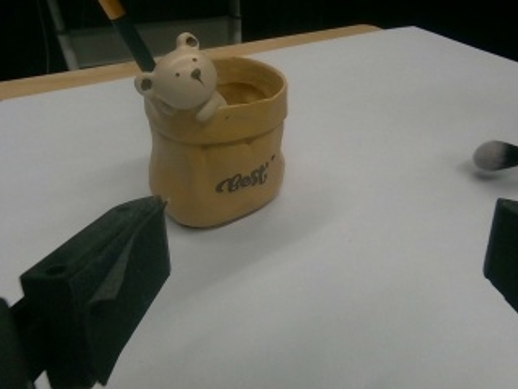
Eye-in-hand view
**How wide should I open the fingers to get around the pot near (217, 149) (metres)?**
0.071 m

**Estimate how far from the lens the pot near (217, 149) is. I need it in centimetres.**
17.9 cm

